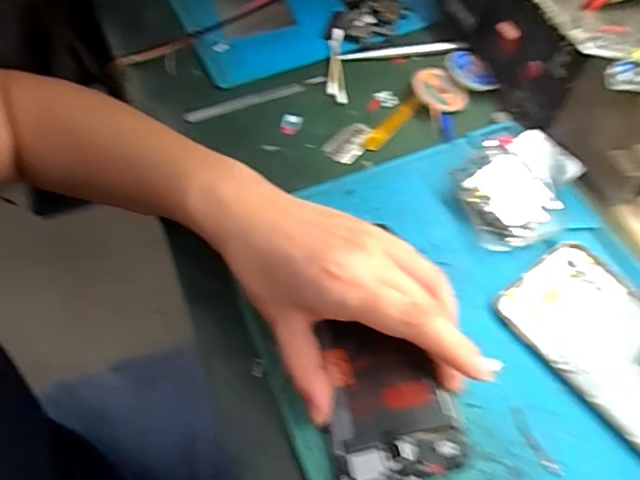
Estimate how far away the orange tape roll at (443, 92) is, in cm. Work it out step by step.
Edge pixels: (418, 70), (461, 111)
True span across the view ≈ 4.8 cm
Apparent span = √((461 - 418)² + (111 - 70)²) = 59 px
Focal length ≈ 530 px
Depth = focal length × true span / apparent span = 530 × 4.8 / 59 = 43.1 cm
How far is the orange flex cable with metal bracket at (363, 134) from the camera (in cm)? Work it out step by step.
Edge pixels: (325, 155), (420, 104)
True span across the view ≈ 8.5 cm
Apparent span = √((420 - 325)² + (155 - 104)²) = 108 px
Depth = focal length × true span / apparent span = 530 × 8.5 / 108 = 41.7 cm
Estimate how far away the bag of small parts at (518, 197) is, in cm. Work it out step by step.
Edge pixels: (463, 208), (583, 165)
True span across the view ≈ 8.8 cm
Apparent span = √((583 - 463)² + (208 - 165)²) = 127 px
Depth = focal length × true span / apparent span = 530 × 8.8 / 127 = 36.7 cm
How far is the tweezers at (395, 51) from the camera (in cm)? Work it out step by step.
Edge pixels: (339, 58), (465, 45)
True span across the view ≈ 11.1 cm
Apparent span = √((465 - 339)² + (58 - 45)²) = 127 px
Depth = focal length × true span / apparent span = 530 × 11.1 / 127 = 46.3 cm
